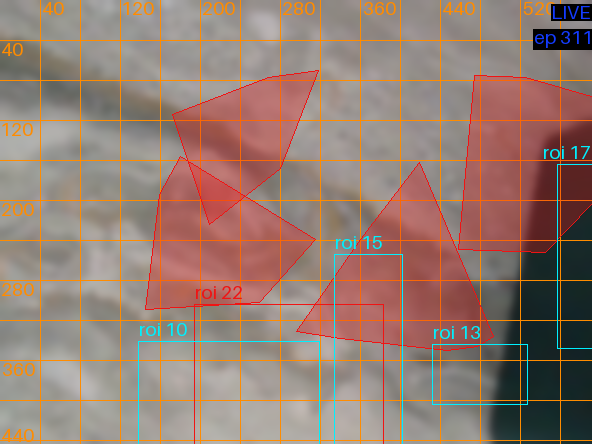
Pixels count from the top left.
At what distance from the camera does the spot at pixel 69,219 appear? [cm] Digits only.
18.6
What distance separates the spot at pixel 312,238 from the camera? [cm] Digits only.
21.1
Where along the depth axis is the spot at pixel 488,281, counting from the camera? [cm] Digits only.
23.2
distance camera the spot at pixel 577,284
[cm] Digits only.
20.6
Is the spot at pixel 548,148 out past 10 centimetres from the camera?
Yes
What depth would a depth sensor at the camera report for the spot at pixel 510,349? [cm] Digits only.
22.5
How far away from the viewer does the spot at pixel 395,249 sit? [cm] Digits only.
22.1
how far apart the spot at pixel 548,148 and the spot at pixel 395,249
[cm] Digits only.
7.6
